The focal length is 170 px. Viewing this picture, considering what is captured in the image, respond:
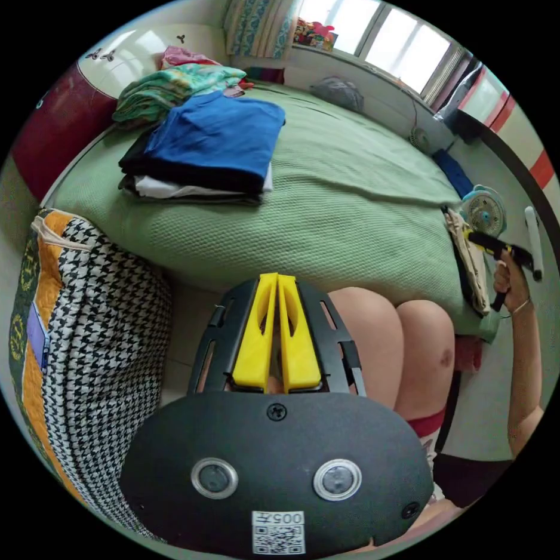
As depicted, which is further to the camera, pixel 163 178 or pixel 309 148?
pixel 309 148

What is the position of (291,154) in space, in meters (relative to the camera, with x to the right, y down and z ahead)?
(0.030, -0.327, 0.367)

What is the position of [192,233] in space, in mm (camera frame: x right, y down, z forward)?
(-159, -86, 276)

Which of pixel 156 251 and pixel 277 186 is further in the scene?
pixel 277 186

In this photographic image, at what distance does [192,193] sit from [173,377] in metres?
0.755

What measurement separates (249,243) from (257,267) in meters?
0.046

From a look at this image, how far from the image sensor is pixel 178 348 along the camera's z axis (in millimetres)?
638

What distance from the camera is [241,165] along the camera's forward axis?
0.258m

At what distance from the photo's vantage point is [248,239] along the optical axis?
290mm

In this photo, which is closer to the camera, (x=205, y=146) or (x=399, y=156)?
(x=205, y=146)

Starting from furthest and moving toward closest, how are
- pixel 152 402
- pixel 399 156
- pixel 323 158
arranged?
pixel 399 156 > pixel 152 402 > pixel 323 158

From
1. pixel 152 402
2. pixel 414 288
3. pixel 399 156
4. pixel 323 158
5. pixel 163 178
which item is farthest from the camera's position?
pixel 399 156

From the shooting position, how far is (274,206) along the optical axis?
31.3 centimetres

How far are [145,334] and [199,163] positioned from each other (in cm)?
51.9

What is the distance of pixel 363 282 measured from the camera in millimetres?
312

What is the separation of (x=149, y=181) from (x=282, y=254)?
29.6 centimetres

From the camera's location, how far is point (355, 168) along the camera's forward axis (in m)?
0.414

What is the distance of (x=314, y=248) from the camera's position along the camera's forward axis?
0.312m

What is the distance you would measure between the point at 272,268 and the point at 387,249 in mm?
264

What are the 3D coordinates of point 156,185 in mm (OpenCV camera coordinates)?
(-231, -179, 235)

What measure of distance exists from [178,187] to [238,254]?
182 mm

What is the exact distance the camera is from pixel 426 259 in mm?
351

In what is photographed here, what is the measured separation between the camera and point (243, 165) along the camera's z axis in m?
0.260
